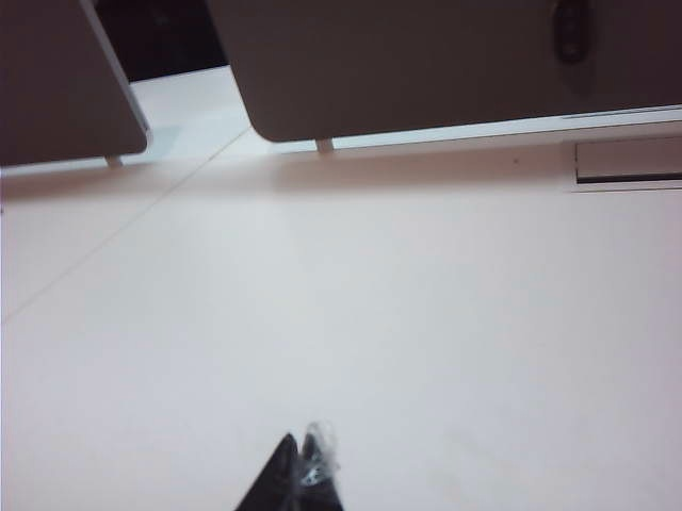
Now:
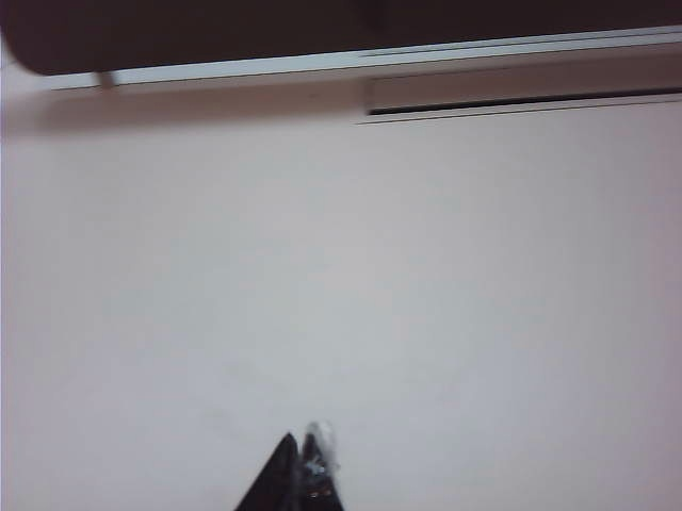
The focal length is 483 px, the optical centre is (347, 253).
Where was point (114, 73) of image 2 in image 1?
[333, 140]
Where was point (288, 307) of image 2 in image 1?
[494, 381]
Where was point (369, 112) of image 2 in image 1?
[574, 180]
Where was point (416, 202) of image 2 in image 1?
[630, 284]
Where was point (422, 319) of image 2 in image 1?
[641, 418]
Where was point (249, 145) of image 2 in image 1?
[450, 211]
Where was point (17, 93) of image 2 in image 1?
[253, 155]
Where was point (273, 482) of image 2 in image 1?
on the gripper
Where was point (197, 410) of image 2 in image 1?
[413, 469]
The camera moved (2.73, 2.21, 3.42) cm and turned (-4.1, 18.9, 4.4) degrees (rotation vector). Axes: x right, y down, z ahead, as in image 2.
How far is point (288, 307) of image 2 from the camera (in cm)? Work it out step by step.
In image 1: (494, 381)
Lens distortion: small
Without the rotation = (494, 381) rotated by (4.1, -18.9, -4.4) degrees = (337, 335)
Shift in x = 337 - 288 = 49 px
Pixels from centre = 337 - 347 = -10 px
Depth = (focal length * move right - pixels from centre * move ahead) / shift = (483 * 2.73 - (-10) * 3.42) / 49 = (1318.59 - (-34.2)) / 49 = 1352.79 / 49 = 27.6 cm
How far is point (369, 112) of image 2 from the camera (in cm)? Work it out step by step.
In image 1: (574, 180)
Lens distortion: small
Without the rotation = (574, 180) rotated by (4.1, -18.9, -4.4) degrees = (395, 142)
Shift in y = 142 - 112 = 30 px
Pixels from centre = 142 - 253 = -111 px
Depth = (focal length * move down - pixels from centre * move ahead) / shift = (483 * 2.21 - (-111) * 3.42) / 30 = (1067.43 - (-379.62)) / 30 = 1447.05 / 30 = 48.2 cm
